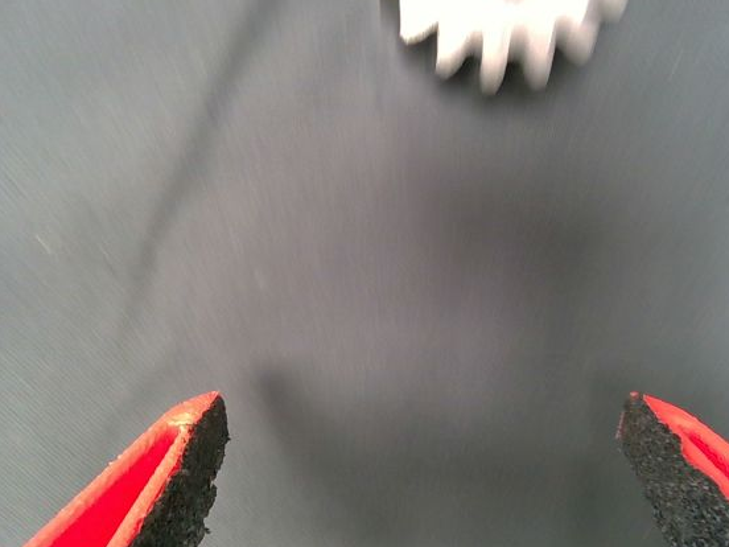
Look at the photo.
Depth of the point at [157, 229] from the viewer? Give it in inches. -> 4.6in.
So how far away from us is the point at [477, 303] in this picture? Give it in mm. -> 117mm.
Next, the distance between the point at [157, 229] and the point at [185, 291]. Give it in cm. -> 1.5cm.
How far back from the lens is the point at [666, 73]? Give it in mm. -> 106mm.
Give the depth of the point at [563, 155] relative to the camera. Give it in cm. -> 11.0cm.
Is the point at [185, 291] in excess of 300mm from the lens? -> No.
